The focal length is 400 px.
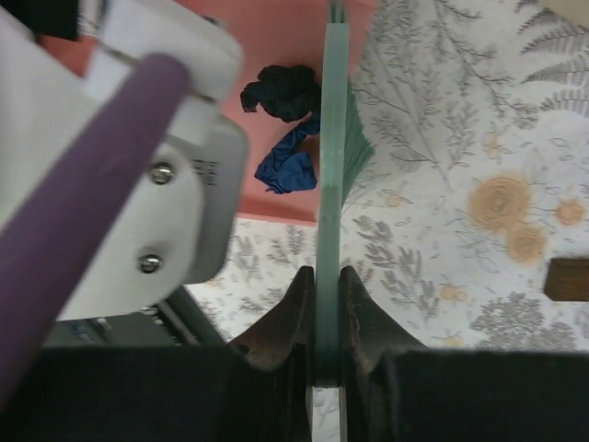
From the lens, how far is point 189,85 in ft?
0.24

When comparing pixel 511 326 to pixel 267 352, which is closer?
pixel 267 352

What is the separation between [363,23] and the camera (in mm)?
243

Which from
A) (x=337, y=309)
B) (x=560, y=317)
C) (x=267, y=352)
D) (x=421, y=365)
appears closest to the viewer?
(x=421, y=365)

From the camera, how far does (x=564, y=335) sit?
31.0cm

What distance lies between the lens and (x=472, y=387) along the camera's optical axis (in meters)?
0.03

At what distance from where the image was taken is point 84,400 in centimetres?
3.3

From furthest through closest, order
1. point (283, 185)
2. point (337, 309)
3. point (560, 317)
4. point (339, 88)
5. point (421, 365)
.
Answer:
1. point (560, 317)
2. point (283, 185)
3. point (339, 88)
4. point (337, 309)
5. point (421, 365)

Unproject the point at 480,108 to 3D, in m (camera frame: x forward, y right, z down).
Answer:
(0.255, 0.124, -0.075)

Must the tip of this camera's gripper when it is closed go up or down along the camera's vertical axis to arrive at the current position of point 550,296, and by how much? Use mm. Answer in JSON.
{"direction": "down", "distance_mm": 38}

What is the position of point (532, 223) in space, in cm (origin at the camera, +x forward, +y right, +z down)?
(27.9, 17.6, 0.2)

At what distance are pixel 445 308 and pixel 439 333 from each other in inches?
0.96

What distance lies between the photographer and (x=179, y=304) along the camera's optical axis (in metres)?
0.32

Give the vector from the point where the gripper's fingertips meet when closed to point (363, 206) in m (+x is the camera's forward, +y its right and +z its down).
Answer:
(0.133, 0.037, -0.030)

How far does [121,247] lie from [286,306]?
0.04 meters

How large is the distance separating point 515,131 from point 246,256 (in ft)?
0.69

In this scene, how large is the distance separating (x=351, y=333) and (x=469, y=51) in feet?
0.75

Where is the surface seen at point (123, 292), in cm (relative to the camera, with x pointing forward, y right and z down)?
(8.7, -3.6, 1.5)

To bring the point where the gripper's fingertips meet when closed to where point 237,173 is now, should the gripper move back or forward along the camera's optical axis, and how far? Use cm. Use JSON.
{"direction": "back", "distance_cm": 5.8}

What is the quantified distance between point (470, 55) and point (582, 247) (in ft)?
0.56

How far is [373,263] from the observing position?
296mm

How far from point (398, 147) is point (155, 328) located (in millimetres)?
230

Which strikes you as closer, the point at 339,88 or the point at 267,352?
the point at 267,352

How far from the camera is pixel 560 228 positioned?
0.28m

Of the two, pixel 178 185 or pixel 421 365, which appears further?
pixel 178 185

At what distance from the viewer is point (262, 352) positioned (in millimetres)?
72

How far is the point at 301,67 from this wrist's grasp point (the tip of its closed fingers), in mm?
152
